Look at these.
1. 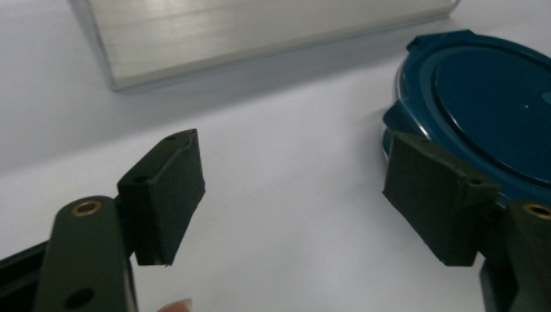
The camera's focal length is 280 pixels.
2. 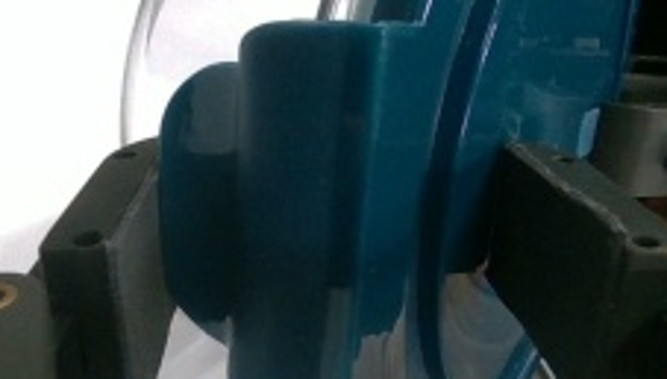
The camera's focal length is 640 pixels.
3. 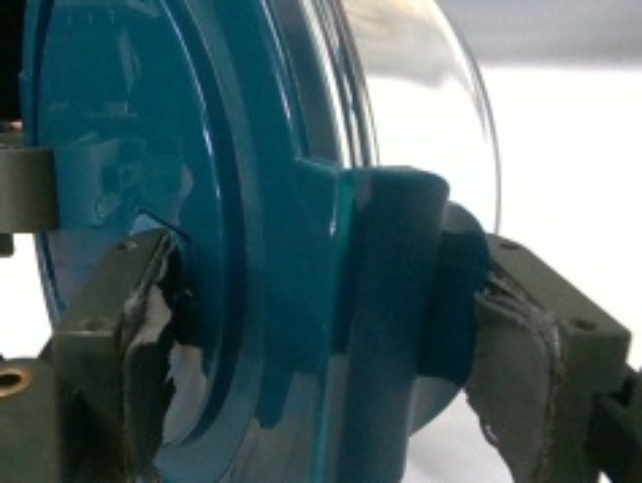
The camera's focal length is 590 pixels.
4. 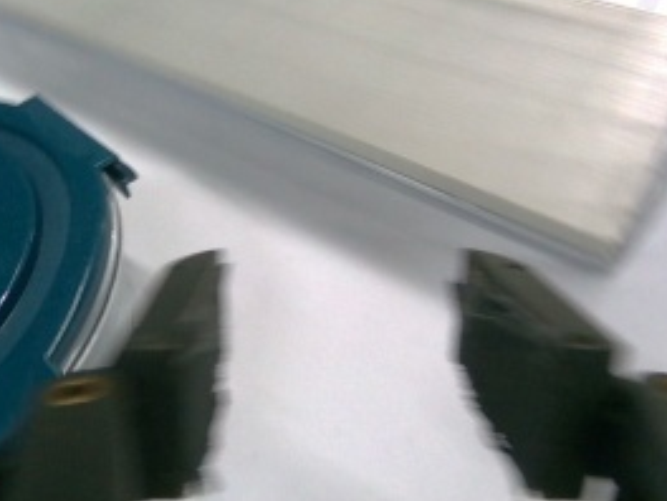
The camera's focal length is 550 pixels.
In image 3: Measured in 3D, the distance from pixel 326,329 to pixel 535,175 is 18 cm.
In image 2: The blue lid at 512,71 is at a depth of 12 cm.
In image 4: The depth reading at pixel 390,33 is 28 cm.
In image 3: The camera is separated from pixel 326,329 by 7 cm.
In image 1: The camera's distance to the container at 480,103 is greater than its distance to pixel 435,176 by 9 cm.
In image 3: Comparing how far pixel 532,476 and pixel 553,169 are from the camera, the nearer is pixel 532,476.
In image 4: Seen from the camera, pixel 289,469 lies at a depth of 17 cm.
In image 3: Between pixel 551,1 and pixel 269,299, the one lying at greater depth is pixel 551,1.
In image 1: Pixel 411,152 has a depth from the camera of 9 cm.
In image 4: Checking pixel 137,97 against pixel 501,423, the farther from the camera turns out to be pixel 137,97.
